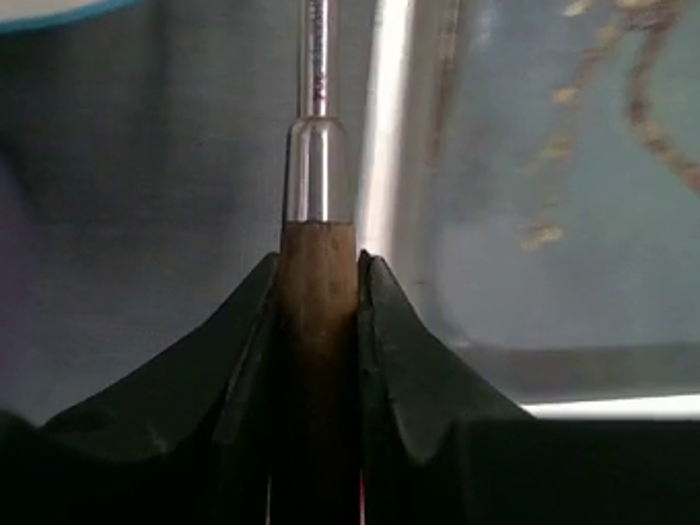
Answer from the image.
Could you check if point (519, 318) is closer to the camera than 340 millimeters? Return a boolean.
True

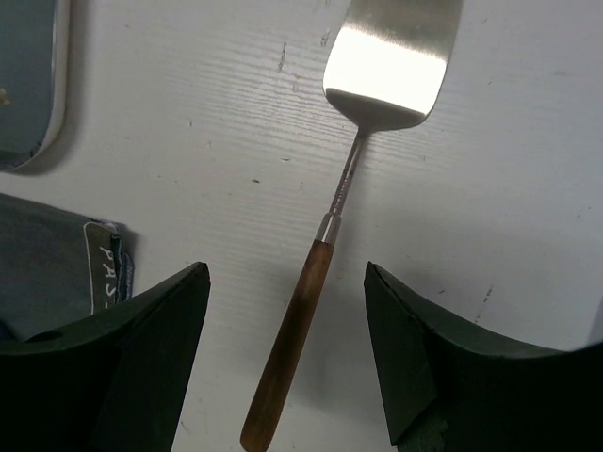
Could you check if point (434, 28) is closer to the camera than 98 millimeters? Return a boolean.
False

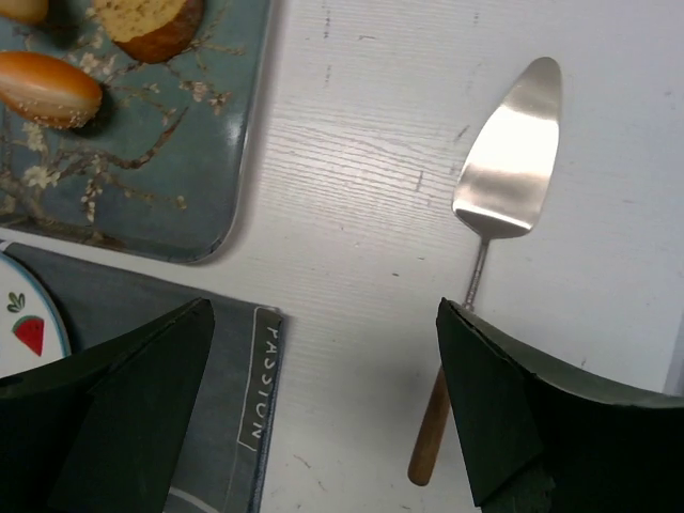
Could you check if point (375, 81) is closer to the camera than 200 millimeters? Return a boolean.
False

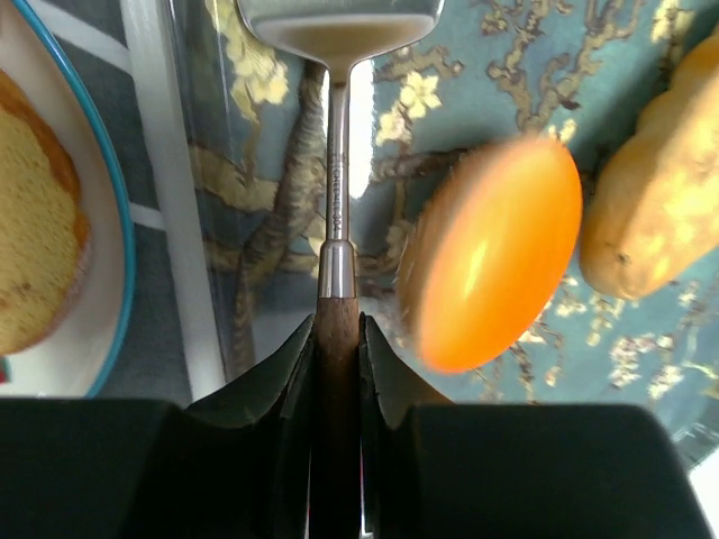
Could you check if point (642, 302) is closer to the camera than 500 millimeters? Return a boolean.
True

